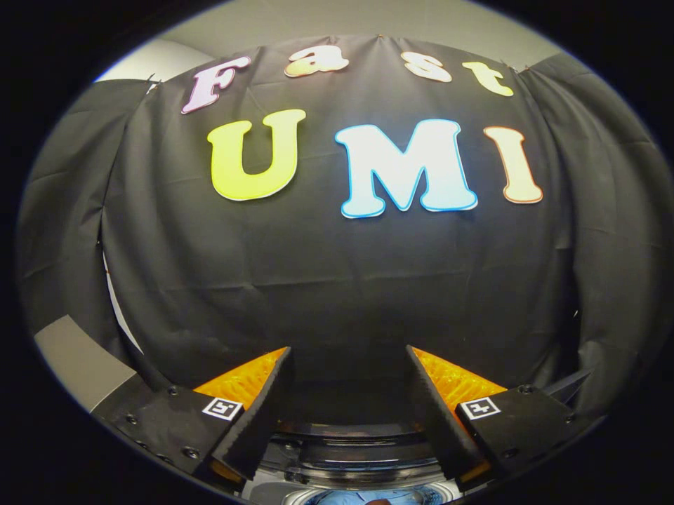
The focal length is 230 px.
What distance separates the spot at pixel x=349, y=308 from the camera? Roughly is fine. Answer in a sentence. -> It's 60 cm away.
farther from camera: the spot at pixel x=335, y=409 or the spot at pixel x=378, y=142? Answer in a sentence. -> It's the spot at pixel x=335, y=409.
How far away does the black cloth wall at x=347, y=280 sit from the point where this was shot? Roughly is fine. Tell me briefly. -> About 59 cm.
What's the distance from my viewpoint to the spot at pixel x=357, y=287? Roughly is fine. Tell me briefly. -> Depth: 59 cm.
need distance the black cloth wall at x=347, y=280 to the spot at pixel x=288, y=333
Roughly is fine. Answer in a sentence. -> It's about 26 cm.
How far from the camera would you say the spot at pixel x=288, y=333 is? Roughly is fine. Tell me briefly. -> Somewhere near 63 cm.
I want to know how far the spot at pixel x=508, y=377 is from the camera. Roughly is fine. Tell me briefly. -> 56 cm from the camera.
